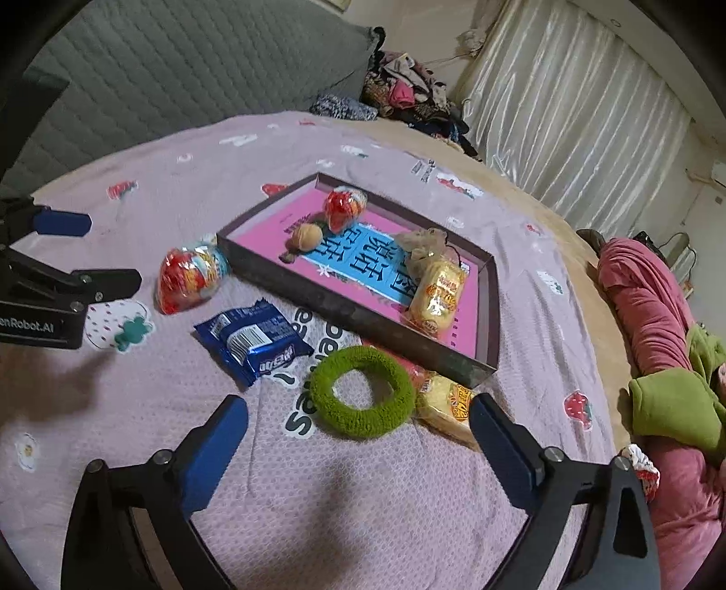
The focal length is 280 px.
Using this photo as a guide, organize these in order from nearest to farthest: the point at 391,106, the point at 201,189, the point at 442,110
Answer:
1. the point at 201,189
2. the point at 391,106
3. the point at 442,110

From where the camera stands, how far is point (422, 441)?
19.3cm

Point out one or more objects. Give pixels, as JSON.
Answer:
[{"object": "green ring", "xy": [363, 396]}]

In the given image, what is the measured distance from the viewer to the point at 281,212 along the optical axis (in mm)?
340

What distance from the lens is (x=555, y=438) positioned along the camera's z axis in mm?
227

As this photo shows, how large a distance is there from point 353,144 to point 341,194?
42.3 cm

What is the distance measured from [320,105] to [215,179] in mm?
937

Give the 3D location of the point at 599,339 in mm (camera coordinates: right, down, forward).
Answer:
(503, 46, 427)

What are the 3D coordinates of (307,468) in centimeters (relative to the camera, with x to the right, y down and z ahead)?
(-3.4, 9.6, 15.6)

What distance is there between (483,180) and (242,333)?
43.00 inches

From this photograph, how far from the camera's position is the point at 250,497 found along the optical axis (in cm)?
13.1

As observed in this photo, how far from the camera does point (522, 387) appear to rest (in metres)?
0.264

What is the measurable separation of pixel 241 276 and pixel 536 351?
1.199ft

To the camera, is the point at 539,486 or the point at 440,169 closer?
the point at 539,486

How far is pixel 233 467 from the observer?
14.1 cm

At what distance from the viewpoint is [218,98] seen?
0.542 metres

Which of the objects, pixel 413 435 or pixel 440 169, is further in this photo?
pixel 440 169

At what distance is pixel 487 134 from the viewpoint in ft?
5.842
